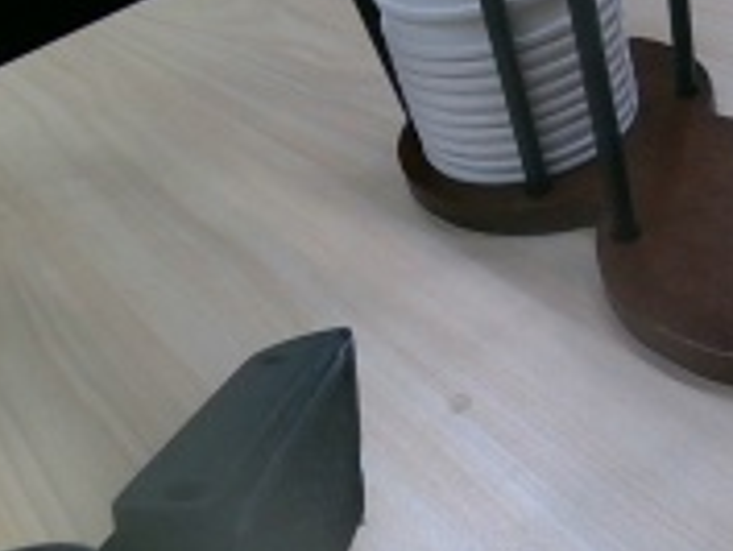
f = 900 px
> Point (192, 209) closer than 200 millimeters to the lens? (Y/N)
N.
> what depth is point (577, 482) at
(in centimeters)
19 centimeters.
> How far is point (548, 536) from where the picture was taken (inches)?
7 inches.
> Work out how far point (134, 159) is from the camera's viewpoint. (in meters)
0.40 meters.
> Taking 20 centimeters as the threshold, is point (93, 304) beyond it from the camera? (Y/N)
Y.
